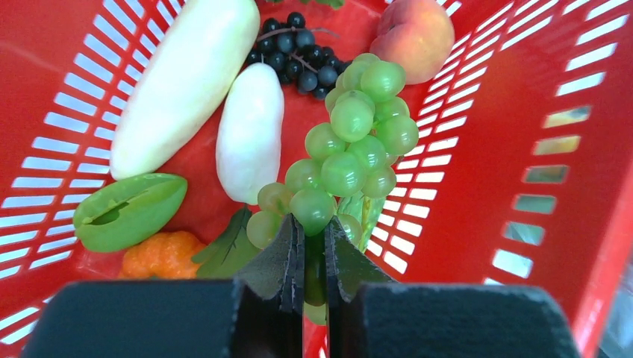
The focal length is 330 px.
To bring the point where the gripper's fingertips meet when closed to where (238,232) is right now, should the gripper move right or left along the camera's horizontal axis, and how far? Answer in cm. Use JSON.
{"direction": "left", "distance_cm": 7.1}

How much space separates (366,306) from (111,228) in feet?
1.004

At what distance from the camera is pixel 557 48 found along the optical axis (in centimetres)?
18.6

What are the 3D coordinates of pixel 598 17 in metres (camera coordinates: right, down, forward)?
(0.145, -0.087, 0.168)

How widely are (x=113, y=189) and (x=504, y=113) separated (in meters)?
0.310

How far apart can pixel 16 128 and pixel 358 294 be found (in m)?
0.260

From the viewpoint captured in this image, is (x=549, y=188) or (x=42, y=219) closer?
(x=549, y=188)

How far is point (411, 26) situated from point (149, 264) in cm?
30.4

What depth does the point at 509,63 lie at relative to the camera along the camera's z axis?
224 mm

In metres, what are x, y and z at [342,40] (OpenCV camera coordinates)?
(0.022, -0.149, 0.340)

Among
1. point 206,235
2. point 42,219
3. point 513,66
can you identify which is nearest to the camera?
point 513,66

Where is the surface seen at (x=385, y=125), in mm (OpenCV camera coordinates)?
(29, -26, 148)

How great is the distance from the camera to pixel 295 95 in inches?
13.24

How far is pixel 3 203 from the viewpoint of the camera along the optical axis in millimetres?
213

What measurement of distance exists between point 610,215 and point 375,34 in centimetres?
28.4

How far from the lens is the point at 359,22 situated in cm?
34.2

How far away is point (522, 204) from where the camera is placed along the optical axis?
0.165 metres

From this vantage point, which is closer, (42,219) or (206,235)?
(42,219)

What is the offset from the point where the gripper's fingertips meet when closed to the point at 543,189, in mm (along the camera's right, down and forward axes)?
(110, -15, 7)

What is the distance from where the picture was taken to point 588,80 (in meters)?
0.157

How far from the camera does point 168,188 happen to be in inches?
11.43

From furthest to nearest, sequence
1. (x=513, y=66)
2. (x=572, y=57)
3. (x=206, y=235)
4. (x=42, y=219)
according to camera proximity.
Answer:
(x=206, y=235) → (x=42, y=219) → (x=513, y=66) → (x=572, y=57)

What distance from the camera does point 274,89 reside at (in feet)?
0.965

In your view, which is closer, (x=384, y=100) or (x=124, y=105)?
(x=384, y=100)

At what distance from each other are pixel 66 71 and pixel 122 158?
0.273 feet

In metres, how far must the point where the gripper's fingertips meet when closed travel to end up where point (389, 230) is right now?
0.158

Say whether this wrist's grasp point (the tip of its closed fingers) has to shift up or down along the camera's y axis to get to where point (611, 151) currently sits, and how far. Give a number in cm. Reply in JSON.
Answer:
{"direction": "up", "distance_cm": 3.1}
